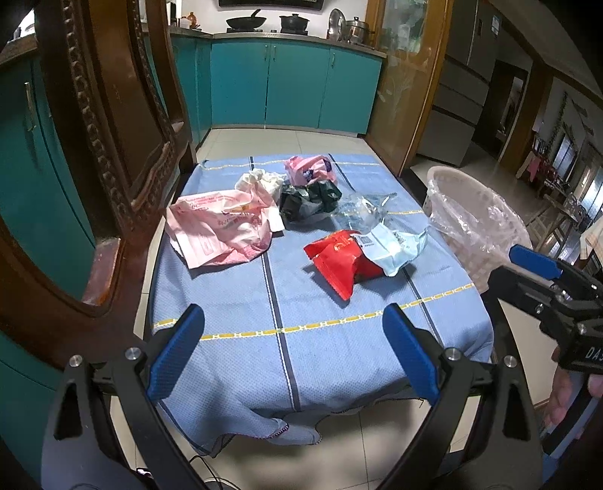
Between the surface at (418, 140) and the surface at (304, 100), what's the distance?
a. 134 cm
b. 91 cm
c. 197 cm
Answer:
b. 91 cm
distance camera the surface at (376, 134)
a. 165 cm
b. 61 cm
c. 100 cm
d. 37 cm
Answer:
a. 165 cm
What's the depth of the surface at (355, 219) in this frame?
a. 72 cm
b. 48 cm
c. 32 cm
Answer:
c. 32 cm
